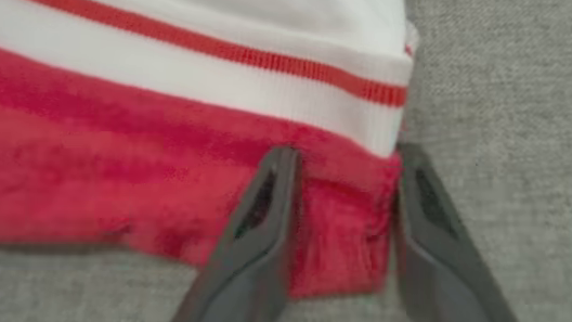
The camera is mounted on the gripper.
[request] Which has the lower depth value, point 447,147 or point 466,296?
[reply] point 466,296
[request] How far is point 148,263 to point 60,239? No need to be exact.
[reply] 16 millimetres
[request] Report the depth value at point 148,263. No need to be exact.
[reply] 94 millimetres
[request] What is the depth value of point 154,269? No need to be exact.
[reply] 94 millimetres
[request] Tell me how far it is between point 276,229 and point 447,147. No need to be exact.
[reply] 38 millimetres
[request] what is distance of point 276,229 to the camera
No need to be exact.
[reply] 79 millimetres
